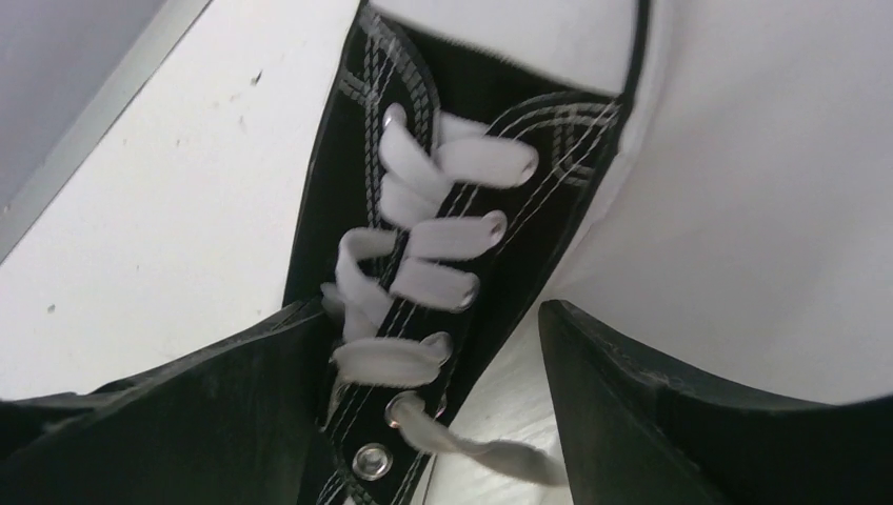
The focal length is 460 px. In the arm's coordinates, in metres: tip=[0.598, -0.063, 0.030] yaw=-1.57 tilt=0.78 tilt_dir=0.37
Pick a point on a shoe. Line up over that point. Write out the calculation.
Shoe: pixel (463, 246)
Where the gripper would land: (435, 306)
Error right in the picture: about 0.019 m
Error up in the picture: about 0.026 m
Picture right, in the arm's axes = (cos(yaw), sin(yaw)) = (cos(-1.57), sin(-1.57)) = (0.001, -1.000)
Picture up, in the arm's axes = (-sin(yaw), cos(yaw)) = (1.000, 0.001)
Move = error right * picture right + error up * picture up = 0.019 * (0.001, -1.000) + 0.026 * (1.000, 0.001) = (0.026, -0.019) m
Goal = tip + move = (0.598, -0.063) + (0.026, -0.019) = (0.624, -0.082) m
Distance to move = sqrt(0.026^2 + (-0.019)^2) = 0.032 m
Already lined up (within 0.02 m)? 0.032 >= 0.02, so no
